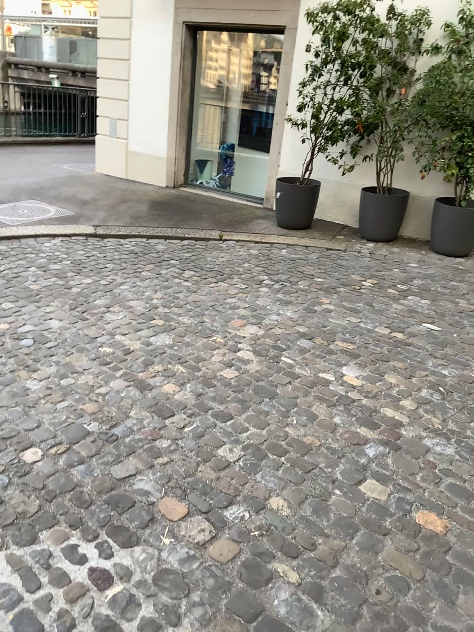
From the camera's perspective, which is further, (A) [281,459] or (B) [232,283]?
(B) [232,283]

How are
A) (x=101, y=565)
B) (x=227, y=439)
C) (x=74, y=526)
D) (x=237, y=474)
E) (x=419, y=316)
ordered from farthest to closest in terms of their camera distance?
1. (x=419, y=316)
2. (x=227, y=439)
3. (x=237, y=474)
4. (x=74, y=526)
5. (x=101, y=565)

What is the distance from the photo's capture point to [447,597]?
170 centimetres

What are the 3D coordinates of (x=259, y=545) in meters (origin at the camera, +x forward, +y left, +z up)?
(1.84, -0.07, -0.81)

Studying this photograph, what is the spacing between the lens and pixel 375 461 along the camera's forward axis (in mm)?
2316

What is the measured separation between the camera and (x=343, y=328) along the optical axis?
3.67 metres

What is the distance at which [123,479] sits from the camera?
2.12 metres

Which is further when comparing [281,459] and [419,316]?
[419,316]

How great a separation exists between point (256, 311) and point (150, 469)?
1.87m

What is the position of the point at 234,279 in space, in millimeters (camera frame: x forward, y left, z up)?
(4492, 30, 300)

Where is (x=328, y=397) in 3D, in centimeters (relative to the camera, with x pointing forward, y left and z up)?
(280, -48, -44)

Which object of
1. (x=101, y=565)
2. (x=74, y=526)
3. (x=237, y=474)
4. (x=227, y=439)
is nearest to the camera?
(x=101, y=565)

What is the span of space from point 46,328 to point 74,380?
75cm

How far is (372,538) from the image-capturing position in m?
1.91

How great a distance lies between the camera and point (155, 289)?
164 inches

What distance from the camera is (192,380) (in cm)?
287

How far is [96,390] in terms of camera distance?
2.71m

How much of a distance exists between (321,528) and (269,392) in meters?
0.95

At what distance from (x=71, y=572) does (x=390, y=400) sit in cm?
178

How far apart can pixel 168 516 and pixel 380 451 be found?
1.01 meters

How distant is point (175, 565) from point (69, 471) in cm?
65

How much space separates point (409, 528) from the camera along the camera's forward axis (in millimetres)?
1964

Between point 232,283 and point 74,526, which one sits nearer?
point 74,526
